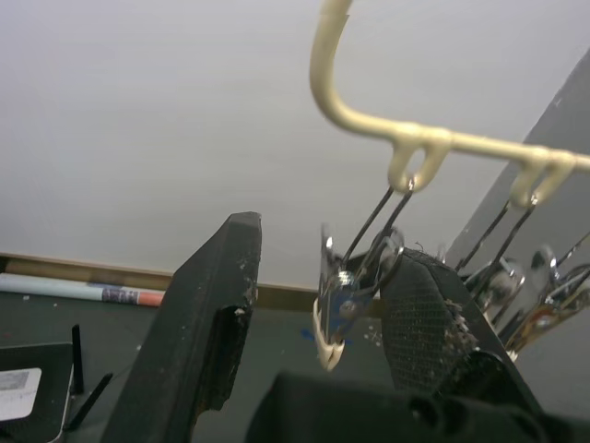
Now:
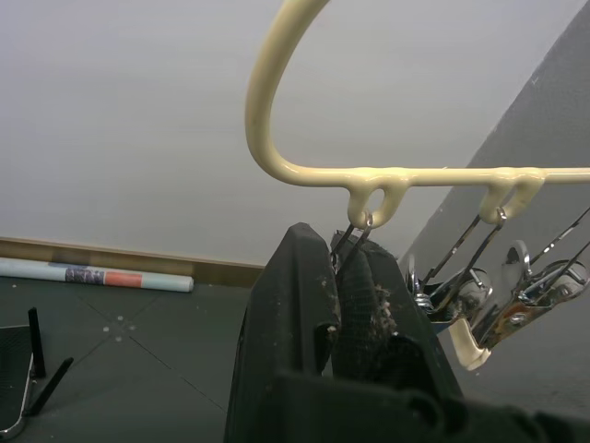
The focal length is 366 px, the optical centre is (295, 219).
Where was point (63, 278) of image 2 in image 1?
[99, 297]
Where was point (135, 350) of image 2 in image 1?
hidden
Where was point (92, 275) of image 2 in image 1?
[127, 295]
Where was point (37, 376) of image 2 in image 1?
[76, 392]
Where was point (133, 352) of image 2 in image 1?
hidden
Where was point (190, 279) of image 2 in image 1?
hidden
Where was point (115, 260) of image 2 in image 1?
[148, 281]
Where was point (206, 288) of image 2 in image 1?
hidden
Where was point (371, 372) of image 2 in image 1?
on the gripper
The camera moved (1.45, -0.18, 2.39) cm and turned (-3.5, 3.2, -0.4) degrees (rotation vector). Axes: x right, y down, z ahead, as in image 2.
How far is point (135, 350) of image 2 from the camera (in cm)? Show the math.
In image 1: hidden, so can't triangulate
Depth by eye: about 77.0 cm
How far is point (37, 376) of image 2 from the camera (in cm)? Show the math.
In image 1: (76, 392)
Lens distortion: small
Corrected for the turn = (76, 392) rotated by (3.5, -3.2, 0.4) degrees = (53, 369)
Shift in x = 53 - 37 = 16 px
Pixels from centre = 53 - 295 = -242 px
Depth = (focal length * move right - pixels from centre * move ahead) / shift = (366 * 1.45 - (-242) * 2.39) / 16 = (530.7 - (-578.38)) / 16 = 1109.08 / 16 = 69.3 cm
